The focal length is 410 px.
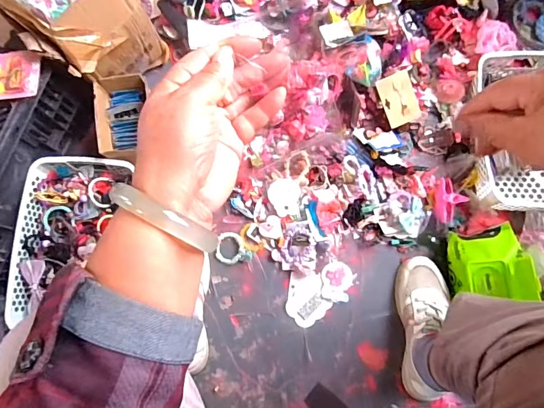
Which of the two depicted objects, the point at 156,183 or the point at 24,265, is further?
the point at 24,265

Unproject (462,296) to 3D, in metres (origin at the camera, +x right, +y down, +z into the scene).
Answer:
(0.287, 0.140, 0.620)

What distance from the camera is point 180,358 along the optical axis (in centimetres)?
26.0

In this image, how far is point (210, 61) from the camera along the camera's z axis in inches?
11.06

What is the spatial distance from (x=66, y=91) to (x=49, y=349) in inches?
24.96

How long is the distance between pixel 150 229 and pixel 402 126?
687 mm

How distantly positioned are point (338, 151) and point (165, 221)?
0.619 metres

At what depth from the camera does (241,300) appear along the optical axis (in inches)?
30.56

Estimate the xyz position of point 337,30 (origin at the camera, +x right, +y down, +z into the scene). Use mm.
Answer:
(126, -332, 788)

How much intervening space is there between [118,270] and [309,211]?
0.566 m

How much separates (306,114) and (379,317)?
549 millimetres

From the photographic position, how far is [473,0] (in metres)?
0.857

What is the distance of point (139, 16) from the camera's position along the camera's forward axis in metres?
0.699

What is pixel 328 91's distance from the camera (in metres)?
0.802

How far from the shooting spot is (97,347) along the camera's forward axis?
0.231 meters

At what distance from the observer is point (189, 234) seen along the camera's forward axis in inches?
9.94

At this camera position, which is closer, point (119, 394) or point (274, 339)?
point (119, 394)

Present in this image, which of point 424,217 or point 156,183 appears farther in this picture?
point 424,217

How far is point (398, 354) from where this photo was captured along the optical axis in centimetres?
75.3

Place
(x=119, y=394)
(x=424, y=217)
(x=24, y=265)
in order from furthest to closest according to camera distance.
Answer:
(x=424, y=217), (x=24, y=265), (x=119, y=394)

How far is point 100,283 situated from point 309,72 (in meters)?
0.200

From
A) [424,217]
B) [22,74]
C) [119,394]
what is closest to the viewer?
[119,394]

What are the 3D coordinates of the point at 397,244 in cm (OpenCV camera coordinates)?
(24.0, 7.7, 78.5)
